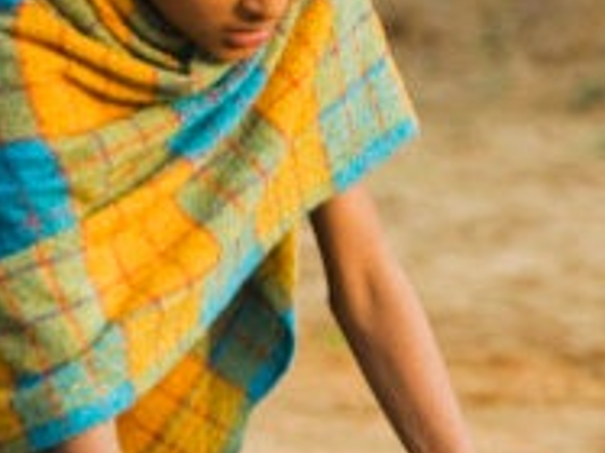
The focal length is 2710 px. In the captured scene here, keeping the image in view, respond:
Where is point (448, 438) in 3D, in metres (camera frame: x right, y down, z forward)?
(0.17, 0.25, 3.20)

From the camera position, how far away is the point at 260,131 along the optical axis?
10.4 ft

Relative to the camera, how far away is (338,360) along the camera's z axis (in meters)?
8.21

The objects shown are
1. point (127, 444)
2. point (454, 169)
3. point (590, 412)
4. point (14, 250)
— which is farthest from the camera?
point (454, 169)

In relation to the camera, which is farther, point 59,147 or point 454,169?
point 454,169

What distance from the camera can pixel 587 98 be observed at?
11543 mm

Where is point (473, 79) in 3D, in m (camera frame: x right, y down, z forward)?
(0.76, -0.65, 11.96)

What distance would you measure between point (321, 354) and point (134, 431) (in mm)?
4838

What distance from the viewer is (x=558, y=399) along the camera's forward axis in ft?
25.4

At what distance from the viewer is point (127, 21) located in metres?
2.92

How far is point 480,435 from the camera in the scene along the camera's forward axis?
24.0 ft

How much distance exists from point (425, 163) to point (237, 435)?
7649 millimetres

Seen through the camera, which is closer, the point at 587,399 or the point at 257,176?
the point at 257,176

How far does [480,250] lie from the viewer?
31.9 feet

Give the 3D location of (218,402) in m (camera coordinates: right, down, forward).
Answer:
(-0.11, 0.23, 3.49)

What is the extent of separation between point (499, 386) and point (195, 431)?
448 centimetres

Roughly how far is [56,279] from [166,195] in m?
0.24

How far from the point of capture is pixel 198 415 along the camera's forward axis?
137 inches

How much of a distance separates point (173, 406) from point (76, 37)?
73 cm

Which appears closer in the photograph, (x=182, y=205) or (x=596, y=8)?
(x=182, y=205)

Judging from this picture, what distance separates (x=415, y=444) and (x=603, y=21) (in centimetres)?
879

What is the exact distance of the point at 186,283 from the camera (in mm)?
3109

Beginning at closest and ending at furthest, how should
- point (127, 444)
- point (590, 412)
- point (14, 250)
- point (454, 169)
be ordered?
point (14, 250)
point (127, 444)
point (590, 412)
point (454, 169)
